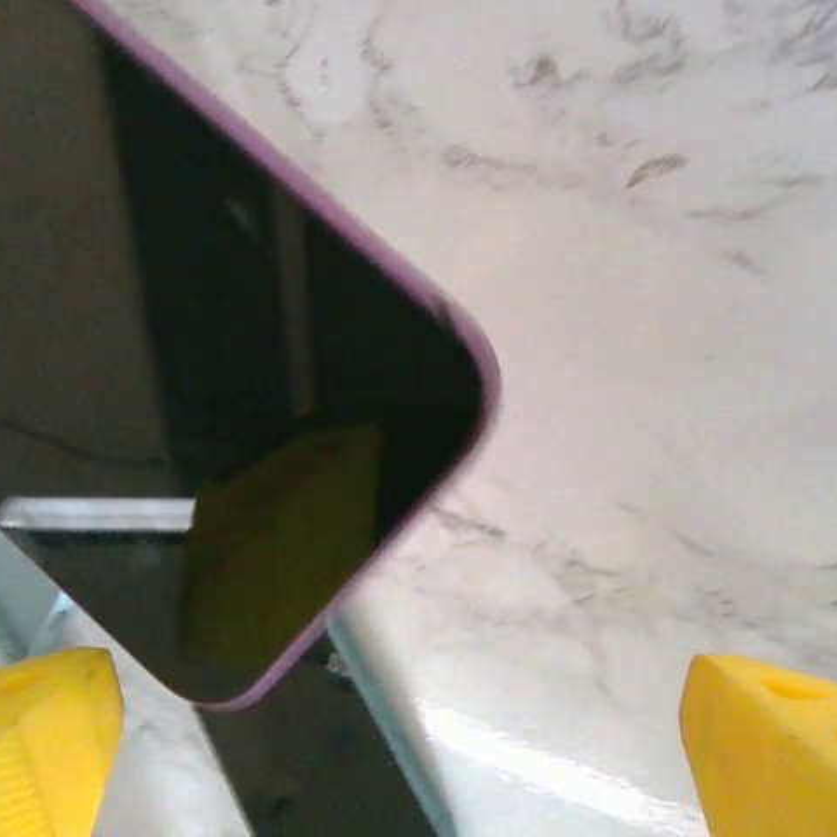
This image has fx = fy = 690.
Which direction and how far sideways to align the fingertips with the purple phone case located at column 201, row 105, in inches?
left by 0.9 inches
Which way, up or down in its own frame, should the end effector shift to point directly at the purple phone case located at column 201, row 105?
up
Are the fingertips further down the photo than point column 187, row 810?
no
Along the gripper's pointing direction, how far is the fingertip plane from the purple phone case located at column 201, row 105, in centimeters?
~1.7 centimeters
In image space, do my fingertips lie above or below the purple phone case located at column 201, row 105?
below
